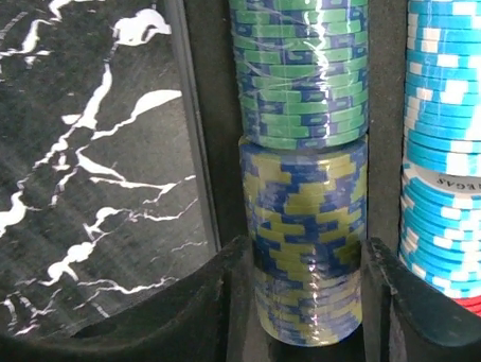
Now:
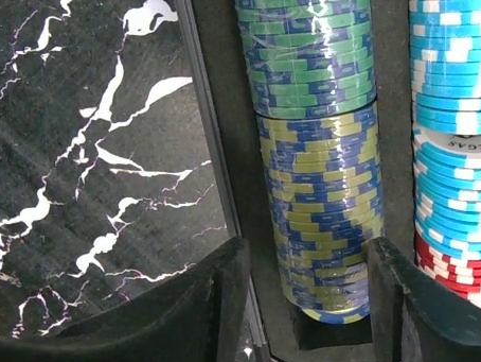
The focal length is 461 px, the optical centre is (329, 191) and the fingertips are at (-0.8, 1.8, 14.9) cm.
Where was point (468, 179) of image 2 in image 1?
[455, 219]
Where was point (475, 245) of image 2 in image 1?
[457, 284]
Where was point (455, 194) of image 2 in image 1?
[440, 232]
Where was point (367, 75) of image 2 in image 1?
[360, 109]
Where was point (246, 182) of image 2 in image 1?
[229, 206]
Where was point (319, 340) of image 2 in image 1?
out of view
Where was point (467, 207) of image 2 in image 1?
[452, 245]
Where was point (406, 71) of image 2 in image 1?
[399, 106]
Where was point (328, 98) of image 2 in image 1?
[321, 131]
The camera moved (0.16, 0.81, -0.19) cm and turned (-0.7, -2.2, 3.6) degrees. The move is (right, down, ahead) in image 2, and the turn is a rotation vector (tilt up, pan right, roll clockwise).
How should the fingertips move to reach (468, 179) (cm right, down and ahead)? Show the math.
Match in image 1: (455, 219)
Lens distortion: small
Without the rotation = (455, 219) rotated by (0.7, 2.2, -3.6) degrees = (476, 205)
Parallax in y = 205 - 179 = 26 px
Pixels from centre = 205 - 191 = 14 px
Depth = (focal length × move down - pixels from centre × move ahead) / parallax = (461 × 0.81 - 14 × (-0.19)) / 26 = (373.41 - (-2.66)) / 26 = 376.07 / 26 = 14.5 cm
Right of the camera = (x - centre x) × depth / focal length = (468 - 329) × 14.5 / 461 = 4.4 cm
Down from the camera = (y - centre y) × depth / focal length = (179 - 191) × 14.5 / 461 = -0.4 cm
Offset = (right, down, depth) - fingertips = (4.4, -0.4, 14.5) - (-0.8, 1.8, 14.9) = (5.2, -2.2, -0.4) cm
If I closed now, would that point be between the fingertips? no
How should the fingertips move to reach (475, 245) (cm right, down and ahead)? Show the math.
Match in image 1: (457, 284)
Lens distortion: small
Without the rotation = (457, 284) rotated by (0.7, 2.2, -3.6) degrees = (481, 270)
Parallax in y = 270 - 245 = 25 px
Pixels from centre = 270 - 191 = 79 px
Depth = (focal length × move down - pixels from centre × move ahead) / parallax = (461 × 0.81 - 79 × (-0.19)) / 25 = (373.41 - (-15.01)) / 25 = 388.42 / 25 = 15.5 cm
Right of the camera = (x - centre x) × depth / focal length = (475 - 329) × 15.5 / 461 = 4.9 cm
Down from the camera = (y - centre y) × depth / focal length = (245 - 191) × 15.5 / 461 = 1.8 cm
Offset = (right, down, depth) - fingertips = (4.9, 1.8, 15.5) - (-0.8, 1.8, 14.9) = (5.7, 0.0, 0.6) cm
If I closed now, would that point be between the fingertips? no
